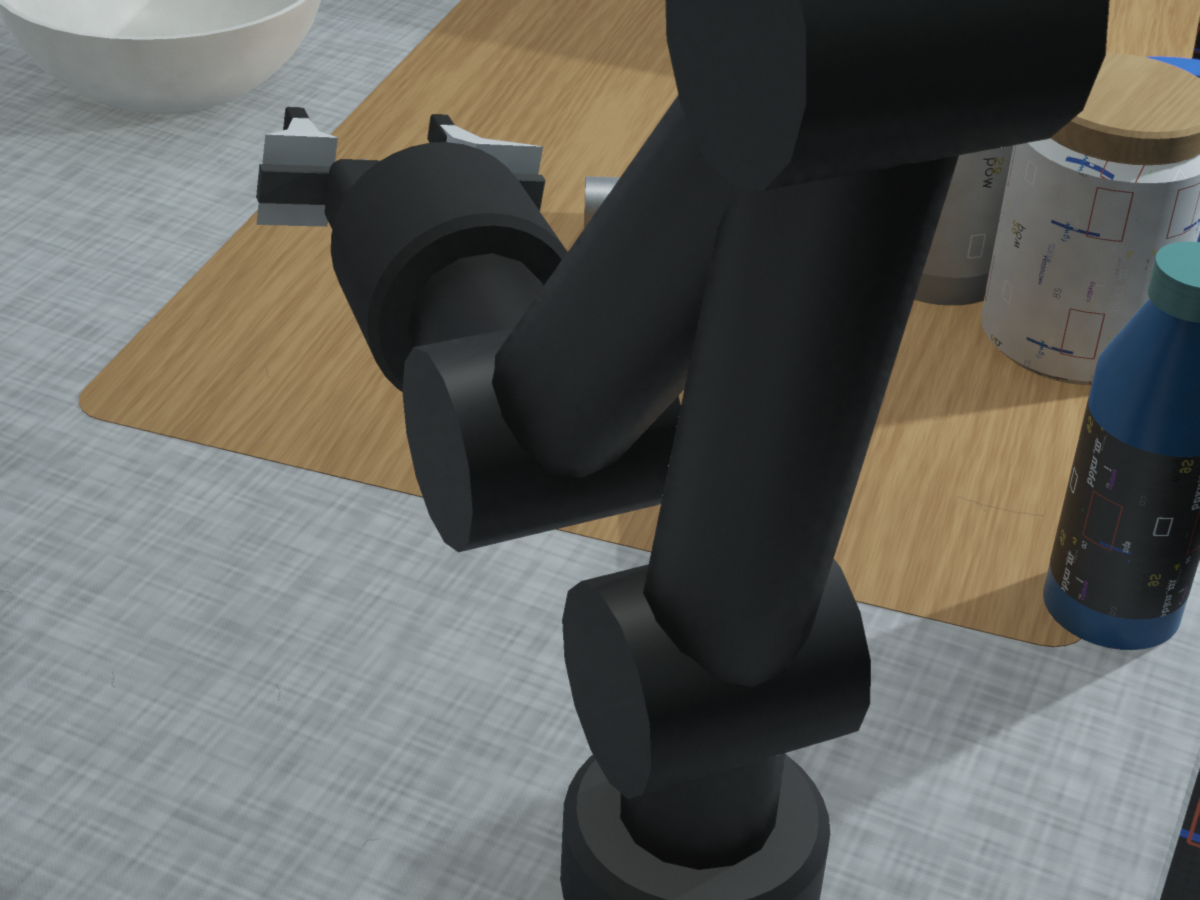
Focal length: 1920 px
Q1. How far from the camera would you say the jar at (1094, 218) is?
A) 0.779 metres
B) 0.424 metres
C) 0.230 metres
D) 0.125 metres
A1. A

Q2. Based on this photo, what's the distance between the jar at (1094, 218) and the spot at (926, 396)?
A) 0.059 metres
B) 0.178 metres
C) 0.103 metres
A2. C

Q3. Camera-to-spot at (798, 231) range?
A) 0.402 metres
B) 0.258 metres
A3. A

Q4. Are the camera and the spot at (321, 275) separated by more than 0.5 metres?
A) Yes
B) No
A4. A

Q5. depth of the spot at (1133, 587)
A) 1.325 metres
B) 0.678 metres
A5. B

